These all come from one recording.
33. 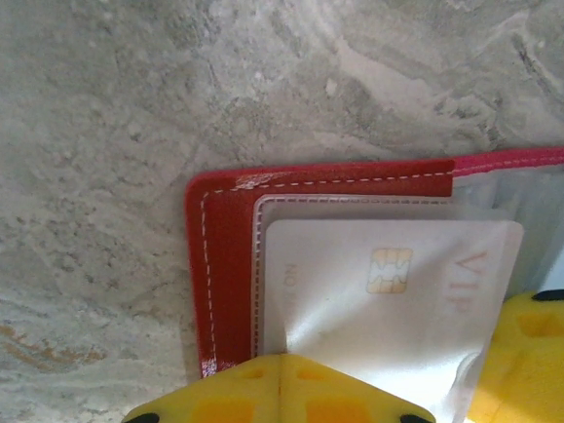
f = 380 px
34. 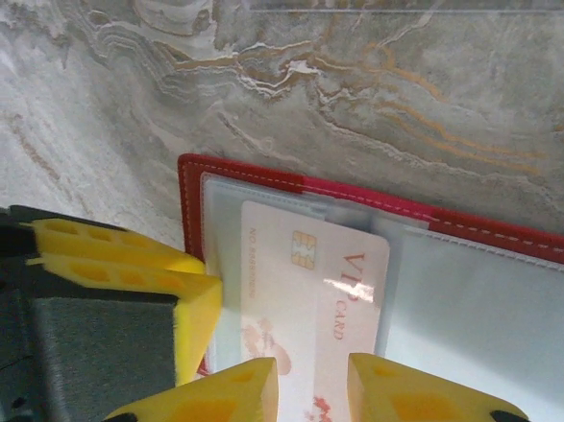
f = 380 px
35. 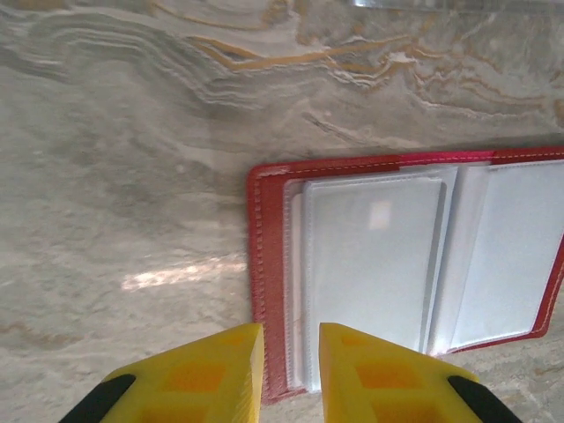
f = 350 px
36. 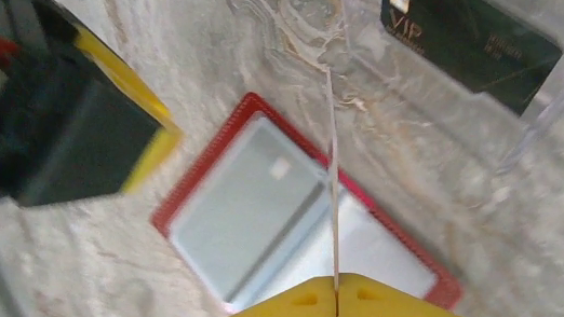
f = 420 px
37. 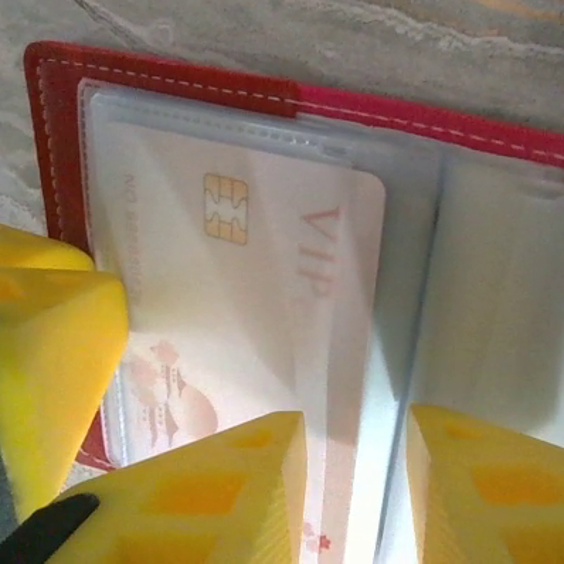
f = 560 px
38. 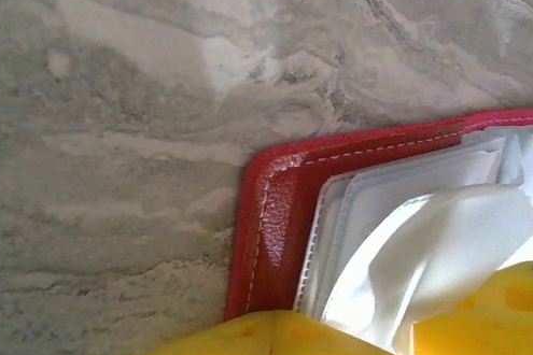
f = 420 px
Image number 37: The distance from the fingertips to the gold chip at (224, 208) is 4.4 centimetres.
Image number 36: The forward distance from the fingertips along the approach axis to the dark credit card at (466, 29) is 10.8 centimetres.
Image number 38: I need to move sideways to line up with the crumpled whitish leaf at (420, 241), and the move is 3.5 centimetres to the right.
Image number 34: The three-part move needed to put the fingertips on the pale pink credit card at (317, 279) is 0.2 centimetres to the right, 0.5 centimetres up and 3.4 centimetres forward.
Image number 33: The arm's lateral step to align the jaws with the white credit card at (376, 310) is 2.2 centimetres to the right.
